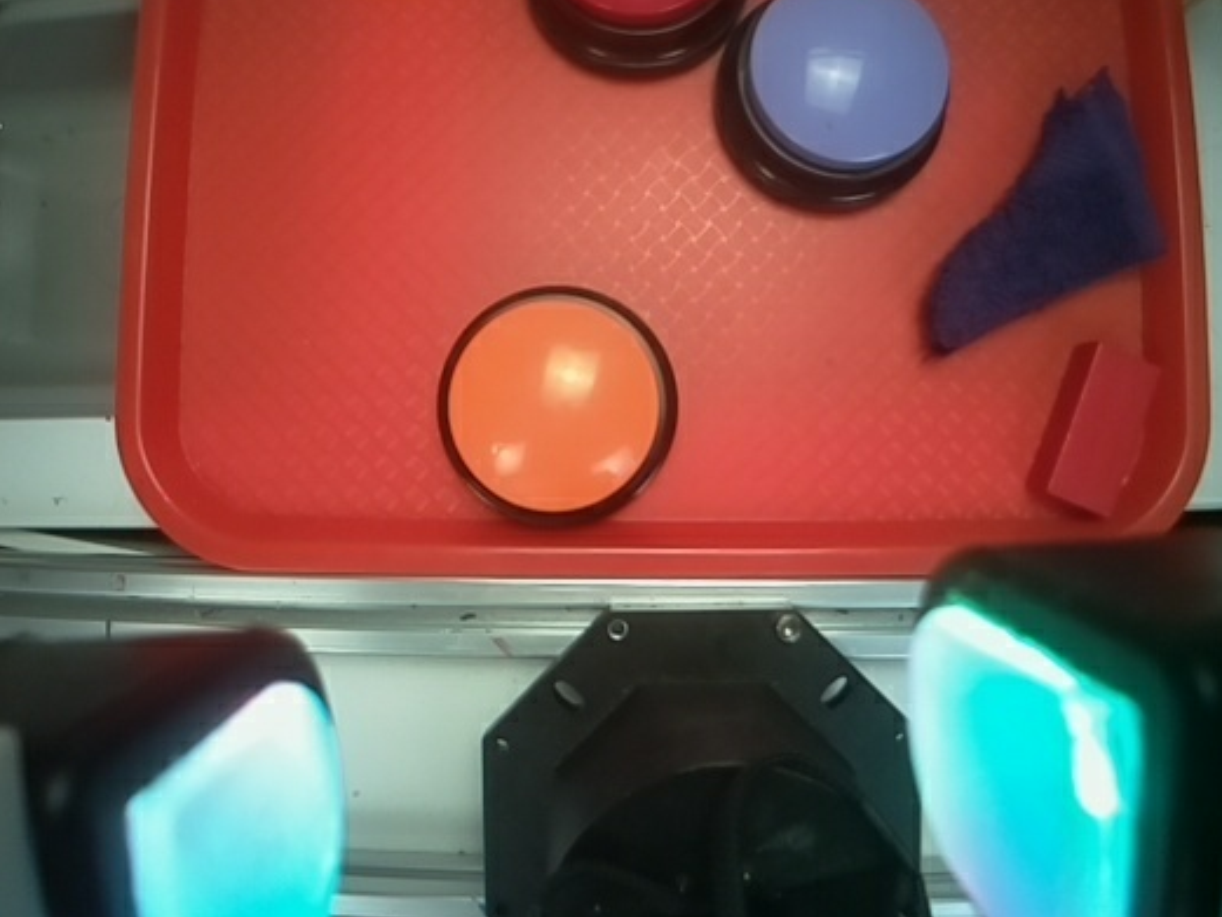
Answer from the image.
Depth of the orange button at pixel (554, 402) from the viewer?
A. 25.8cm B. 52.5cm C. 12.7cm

A

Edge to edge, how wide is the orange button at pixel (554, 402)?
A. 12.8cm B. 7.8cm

B

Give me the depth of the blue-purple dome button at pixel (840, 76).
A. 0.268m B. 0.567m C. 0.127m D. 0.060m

A

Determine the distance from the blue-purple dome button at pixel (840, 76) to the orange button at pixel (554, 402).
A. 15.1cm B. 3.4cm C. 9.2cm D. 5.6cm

A

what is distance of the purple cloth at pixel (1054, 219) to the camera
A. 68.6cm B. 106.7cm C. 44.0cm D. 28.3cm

D

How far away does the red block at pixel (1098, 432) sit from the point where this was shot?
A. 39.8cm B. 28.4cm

B

